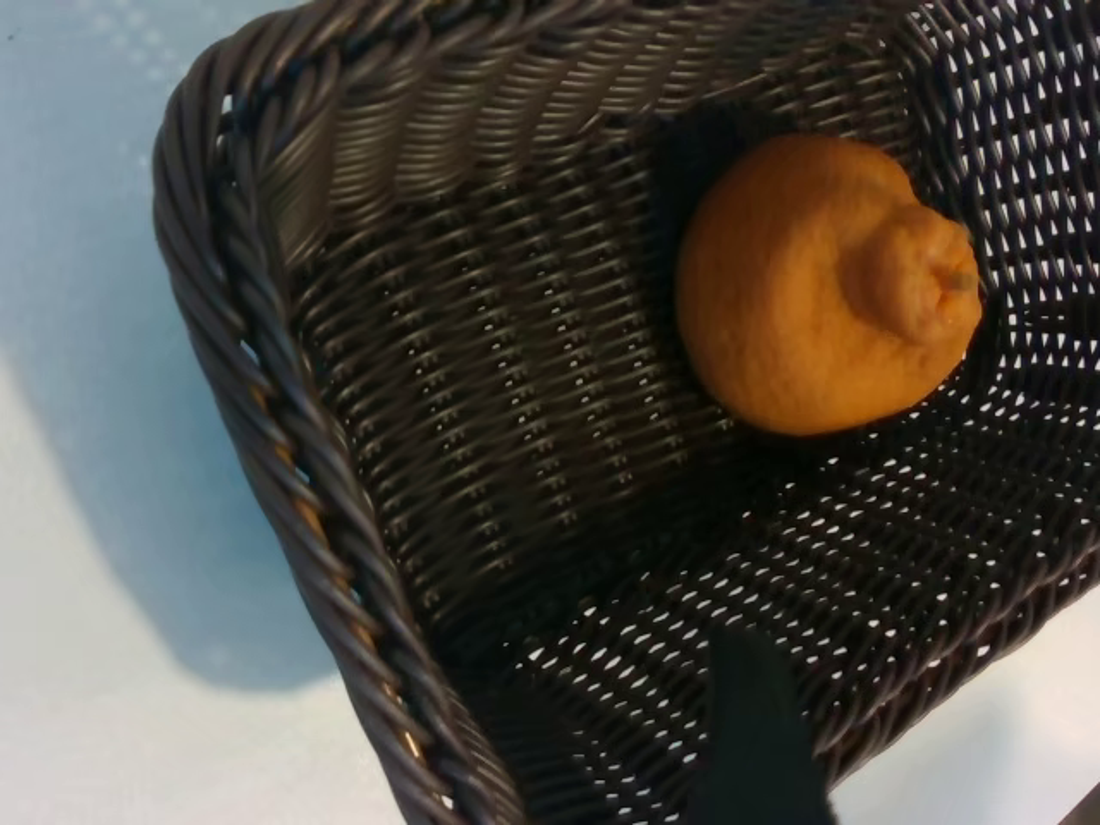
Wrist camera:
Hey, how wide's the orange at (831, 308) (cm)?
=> 6.3 cm
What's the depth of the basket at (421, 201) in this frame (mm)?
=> 172 mm
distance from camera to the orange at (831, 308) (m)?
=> 0.176 m
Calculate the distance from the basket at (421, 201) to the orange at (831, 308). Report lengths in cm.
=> 8.3 cm
